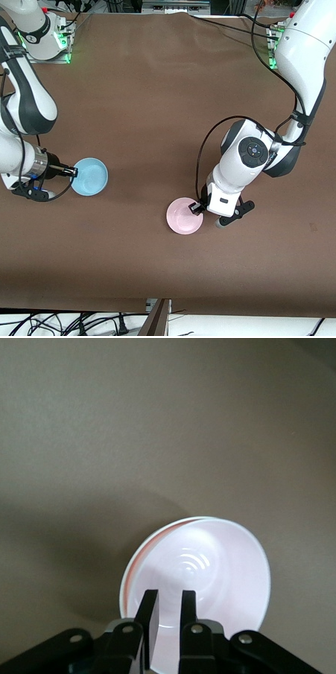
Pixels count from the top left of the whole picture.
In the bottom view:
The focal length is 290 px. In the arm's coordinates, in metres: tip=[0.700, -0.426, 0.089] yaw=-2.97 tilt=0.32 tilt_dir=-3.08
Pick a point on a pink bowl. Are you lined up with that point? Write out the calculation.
Pink bowl: at (209, 569)
Spot straight below the gripper: (146, 564)
Error right in the image ~ 0.058 m
Error up in the image ~ -0.015 m
Image right, in the arm's axes = (cos(yaw), sin(yaw)) = (cos(-2.97), sin(-2.97)) = (-0.985, -0.171)
Image up, in the arm's axes = (-sin(yaw), cos(yaw)) = (0.171, -0.985)
Move = error right * image right + error up * image up = 0.058 * (-0.985, -0.171) + (-0.015) * (0.171, -0.985) = (-0.060, 0.005) m
New position = tip + move = (0.700, -0.426) + (-0.060, 0.005) = (0.640, -0.421) m
Length of the move = sqrt((-0.060)**2 + 0.005**2) = 0.060 m
Lined up (within 0.02 m)? 0.060 >= 0.02, so no
